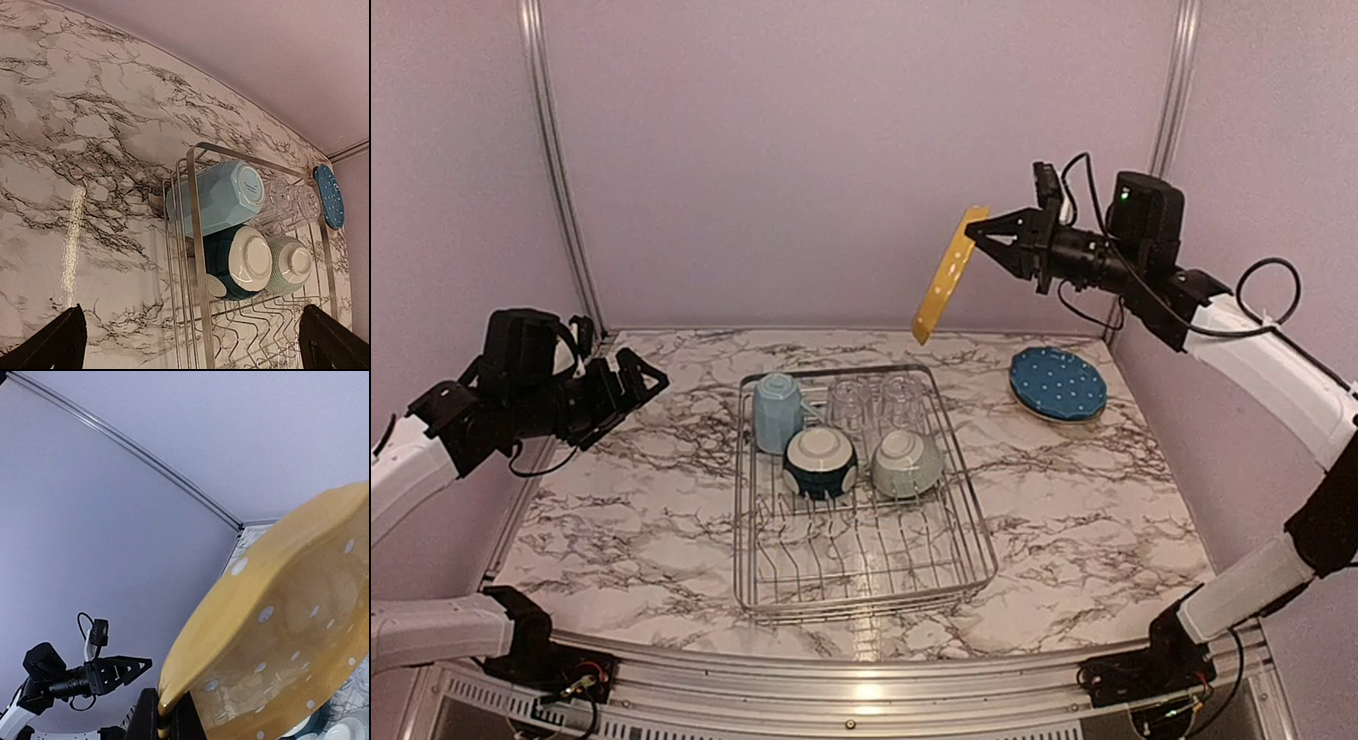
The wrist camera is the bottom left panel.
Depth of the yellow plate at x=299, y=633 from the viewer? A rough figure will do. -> 6 inches, roughly.
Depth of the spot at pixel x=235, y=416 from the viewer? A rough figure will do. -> 20 inches, roughly.
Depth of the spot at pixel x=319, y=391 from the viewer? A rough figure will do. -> 14 inches, roughly.
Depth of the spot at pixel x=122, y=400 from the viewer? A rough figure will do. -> 25 inches, roughly.
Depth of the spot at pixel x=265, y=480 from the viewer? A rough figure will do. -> 26 inches, roughly.
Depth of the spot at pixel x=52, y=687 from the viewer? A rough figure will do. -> 18 inches, roughly.
